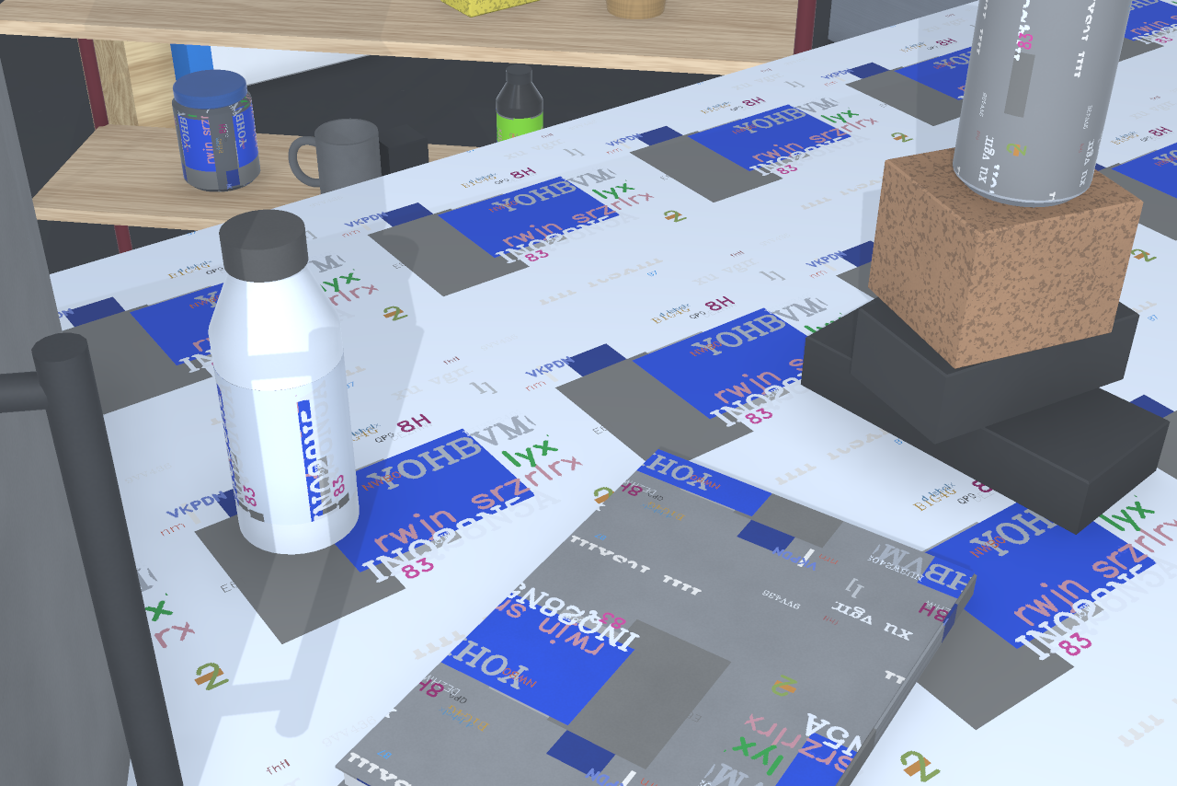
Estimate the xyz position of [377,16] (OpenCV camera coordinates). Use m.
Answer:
(-0.224, -0.400, 1.587)

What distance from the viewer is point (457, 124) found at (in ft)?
8.014

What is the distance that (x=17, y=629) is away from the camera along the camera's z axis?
366mm

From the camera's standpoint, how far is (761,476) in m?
0.628

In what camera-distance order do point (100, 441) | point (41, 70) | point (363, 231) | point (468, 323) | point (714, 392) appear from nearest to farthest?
point (100, 441)
point (714, 392)
point (468, 323)
point (363, 231)
point (41, 70)

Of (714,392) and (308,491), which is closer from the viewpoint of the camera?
(308,491)

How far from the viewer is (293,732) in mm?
510

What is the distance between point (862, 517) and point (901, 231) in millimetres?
117

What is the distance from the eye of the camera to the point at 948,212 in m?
0.567

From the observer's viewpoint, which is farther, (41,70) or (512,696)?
(41,70)

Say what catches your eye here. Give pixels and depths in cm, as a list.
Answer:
- box (998, 261): 56.2 cm

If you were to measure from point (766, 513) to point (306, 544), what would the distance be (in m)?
0.181

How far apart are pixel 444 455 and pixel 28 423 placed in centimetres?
26.0

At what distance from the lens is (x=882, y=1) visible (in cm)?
261.2

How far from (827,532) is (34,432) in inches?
12.03

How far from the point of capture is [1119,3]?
0.524 meters

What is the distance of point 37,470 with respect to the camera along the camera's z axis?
39.9 cm

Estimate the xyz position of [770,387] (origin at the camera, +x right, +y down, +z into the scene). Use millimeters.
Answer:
(83, -3, 683)
